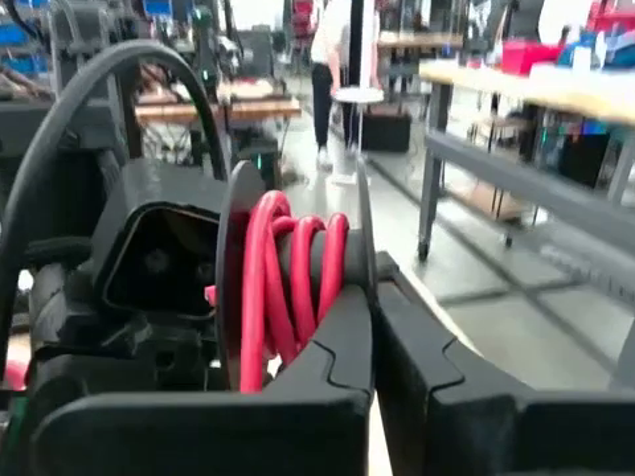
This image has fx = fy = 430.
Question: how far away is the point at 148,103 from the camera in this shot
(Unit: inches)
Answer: That's 80.3in.

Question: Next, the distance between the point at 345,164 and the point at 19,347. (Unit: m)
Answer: Just about 3.471m.

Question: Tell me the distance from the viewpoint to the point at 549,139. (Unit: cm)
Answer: Roughly 303.2cm.

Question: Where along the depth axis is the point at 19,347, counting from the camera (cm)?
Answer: 55.6cm or so.

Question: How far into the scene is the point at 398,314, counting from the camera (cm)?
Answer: Maybe 8.4cm.

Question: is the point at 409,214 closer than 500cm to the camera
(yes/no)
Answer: yes

